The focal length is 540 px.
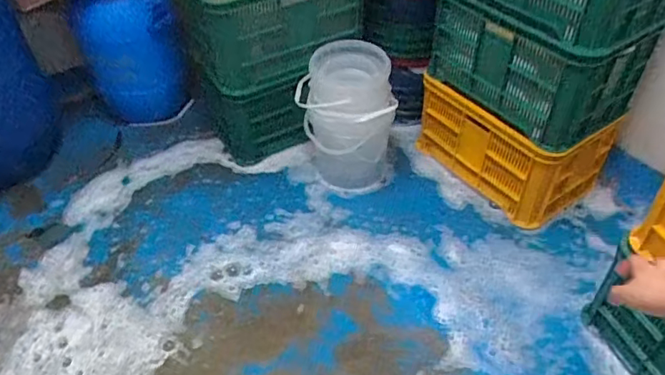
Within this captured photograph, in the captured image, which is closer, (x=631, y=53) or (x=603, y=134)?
(x=631, y=53)

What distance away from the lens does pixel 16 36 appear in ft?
5.312

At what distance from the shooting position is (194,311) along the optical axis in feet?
4.622

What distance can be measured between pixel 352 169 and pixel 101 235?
2.587 ft

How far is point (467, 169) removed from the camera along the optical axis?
172.3 centimetres

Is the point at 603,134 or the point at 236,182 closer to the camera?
the point at 603,134

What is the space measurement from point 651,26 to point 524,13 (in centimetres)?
28.4

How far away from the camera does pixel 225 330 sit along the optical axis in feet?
4.466

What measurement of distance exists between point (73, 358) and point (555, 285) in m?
1.272

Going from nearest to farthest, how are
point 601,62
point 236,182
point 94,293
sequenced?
1. point 601,62
2. point 94,293
3. point 236,182

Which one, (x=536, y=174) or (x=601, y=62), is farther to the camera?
(x=536, y=174)

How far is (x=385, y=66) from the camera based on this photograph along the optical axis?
1.575 metres

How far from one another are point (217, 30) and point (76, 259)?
30.28 inches

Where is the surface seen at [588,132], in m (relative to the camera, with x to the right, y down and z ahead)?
(0.697, -0.149, 1.462)

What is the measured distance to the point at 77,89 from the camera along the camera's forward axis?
1.779 metres

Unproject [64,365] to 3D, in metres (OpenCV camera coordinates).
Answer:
(-0.652, 0.433, 1.305)

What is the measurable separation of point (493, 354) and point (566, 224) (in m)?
0.523

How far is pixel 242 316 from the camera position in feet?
4.595

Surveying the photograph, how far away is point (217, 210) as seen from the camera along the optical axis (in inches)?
65.42

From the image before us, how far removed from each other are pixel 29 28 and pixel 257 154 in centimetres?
78.8

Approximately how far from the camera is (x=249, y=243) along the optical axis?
157.9 cm

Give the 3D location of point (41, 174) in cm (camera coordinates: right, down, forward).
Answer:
(-94.1, -4.1, 173.5)

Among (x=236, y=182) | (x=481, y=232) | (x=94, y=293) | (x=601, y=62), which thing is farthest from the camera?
(x=236, y=182)
